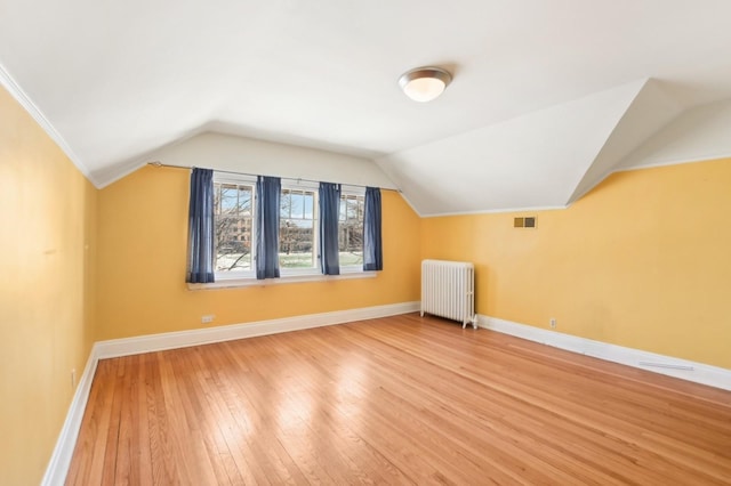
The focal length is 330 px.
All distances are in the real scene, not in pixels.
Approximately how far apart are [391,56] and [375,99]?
2.30 ft

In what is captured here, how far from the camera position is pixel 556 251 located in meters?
4.04

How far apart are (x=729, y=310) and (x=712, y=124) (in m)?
1.64

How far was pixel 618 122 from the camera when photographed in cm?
281

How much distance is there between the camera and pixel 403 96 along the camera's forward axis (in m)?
2.86

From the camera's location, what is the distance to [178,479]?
5.72ft

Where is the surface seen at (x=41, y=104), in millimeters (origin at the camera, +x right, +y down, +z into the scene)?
(-1368, -586, 1376)

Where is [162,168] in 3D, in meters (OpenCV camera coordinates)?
(-2.30, -0.85, 3.69)

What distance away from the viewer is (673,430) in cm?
225

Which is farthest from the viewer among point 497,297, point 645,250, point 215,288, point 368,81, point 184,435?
point 497,297

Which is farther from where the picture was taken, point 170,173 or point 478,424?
point 170,173

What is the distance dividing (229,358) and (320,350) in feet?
3.21

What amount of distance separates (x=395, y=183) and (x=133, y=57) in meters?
4.44

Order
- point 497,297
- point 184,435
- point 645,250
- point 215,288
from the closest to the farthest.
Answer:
1. point 184,435
2. point 645,250
3. point 215,288
4. point 497,297

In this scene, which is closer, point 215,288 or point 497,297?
point 215,288

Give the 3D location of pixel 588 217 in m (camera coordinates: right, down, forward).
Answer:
(2.57, -0.30, 3.75)

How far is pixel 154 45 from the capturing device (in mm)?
1358

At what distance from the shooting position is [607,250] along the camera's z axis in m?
3.60

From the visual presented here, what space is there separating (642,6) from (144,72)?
101 inches

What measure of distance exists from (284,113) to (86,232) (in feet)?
6.70

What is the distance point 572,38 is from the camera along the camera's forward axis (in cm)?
201

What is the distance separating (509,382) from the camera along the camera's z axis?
2.98m
